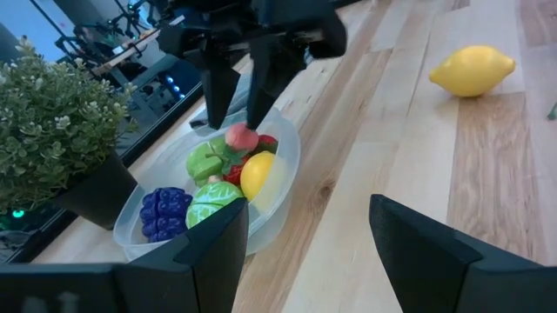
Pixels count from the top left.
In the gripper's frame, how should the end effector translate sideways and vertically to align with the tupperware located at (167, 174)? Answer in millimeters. You'd move 163mm to the left and 91mm down.
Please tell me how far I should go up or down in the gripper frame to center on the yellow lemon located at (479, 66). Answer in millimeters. Move 49mm up.
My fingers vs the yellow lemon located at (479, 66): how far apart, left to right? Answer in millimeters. I'd say 158mm to the right.
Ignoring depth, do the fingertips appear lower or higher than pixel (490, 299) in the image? In the image, the fingertips appear higher than pixel (490, 299).
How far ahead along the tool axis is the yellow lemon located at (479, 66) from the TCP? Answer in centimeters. 15.5cm or so.
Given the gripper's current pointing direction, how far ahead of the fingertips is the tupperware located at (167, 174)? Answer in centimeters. 24.8cm ahead.
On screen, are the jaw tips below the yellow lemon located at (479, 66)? Yes.
